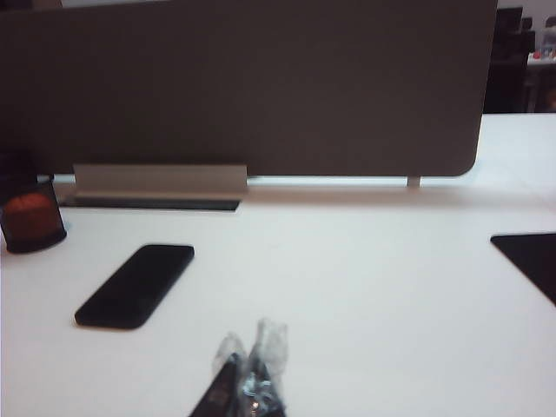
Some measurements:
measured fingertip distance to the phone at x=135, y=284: 43.2 centimeters.
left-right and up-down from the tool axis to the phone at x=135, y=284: 17.8 centimeters left, 25.5 centimeters down.
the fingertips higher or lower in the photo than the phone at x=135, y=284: Lower.
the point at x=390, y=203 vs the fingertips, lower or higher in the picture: Higher.
